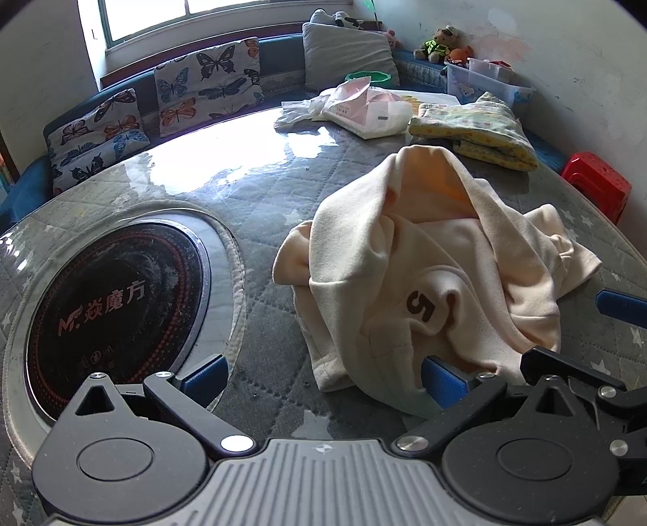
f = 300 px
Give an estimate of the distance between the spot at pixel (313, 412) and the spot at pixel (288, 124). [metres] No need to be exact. 0.42m
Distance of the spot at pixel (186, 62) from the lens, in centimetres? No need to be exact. 118cm
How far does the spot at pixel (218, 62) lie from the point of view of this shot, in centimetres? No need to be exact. 125cm
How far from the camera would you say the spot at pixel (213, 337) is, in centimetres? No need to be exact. 20cm
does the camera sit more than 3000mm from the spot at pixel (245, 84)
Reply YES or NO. NO
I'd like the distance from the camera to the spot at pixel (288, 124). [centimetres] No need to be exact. 42cm
